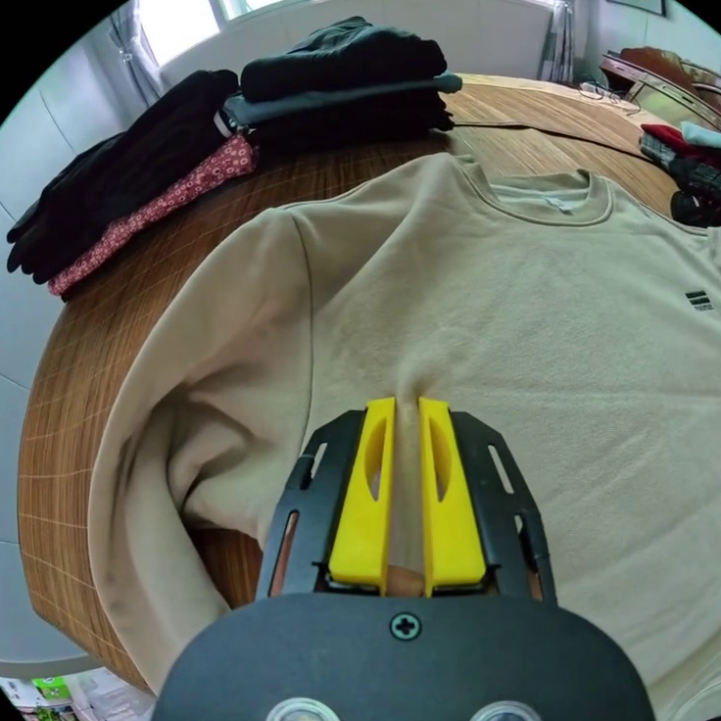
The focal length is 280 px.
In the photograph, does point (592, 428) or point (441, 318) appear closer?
point (592, 428)

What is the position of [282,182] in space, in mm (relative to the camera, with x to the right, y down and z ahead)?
(-135, -296, 410)

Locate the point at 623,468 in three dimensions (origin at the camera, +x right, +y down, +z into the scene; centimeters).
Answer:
(17.5, 6.5, 12.0)

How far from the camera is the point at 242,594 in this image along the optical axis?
0.148 m

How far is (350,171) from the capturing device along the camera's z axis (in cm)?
37.9

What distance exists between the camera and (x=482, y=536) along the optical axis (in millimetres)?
59

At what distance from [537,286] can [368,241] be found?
0.156 m

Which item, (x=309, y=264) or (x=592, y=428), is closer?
(x=592, y=428)

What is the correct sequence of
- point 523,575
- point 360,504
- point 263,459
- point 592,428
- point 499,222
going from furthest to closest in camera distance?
1. point 499,222
2. point 263,459
3. point 592,428
4. point 360,504
5. point 523,575

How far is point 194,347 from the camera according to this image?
19.1cm

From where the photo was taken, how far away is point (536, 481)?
0.133 meters

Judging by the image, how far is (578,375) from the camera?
0.160 metres

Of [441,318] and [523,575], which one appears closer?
[523,575]

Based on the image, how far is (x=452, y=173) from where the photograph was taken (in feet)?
0.843

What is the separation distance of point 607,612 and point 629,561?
3.8 centimetres

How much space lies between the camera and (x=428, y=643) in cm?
3.3

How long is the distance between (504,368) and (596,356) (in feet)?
0.267

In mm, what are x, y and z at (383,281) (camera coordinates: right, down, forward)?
(18, -66, 227)

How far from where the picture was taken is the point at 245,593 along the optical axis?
0.148 metres

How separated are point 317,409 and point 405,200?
8.64 inches

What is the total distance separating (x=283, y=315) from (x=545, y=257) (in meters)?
0.247

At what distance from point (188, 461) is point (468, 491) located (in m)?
0.212

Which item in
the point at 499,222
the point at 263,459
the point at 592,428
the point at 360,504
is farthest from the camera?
the point at 499,222
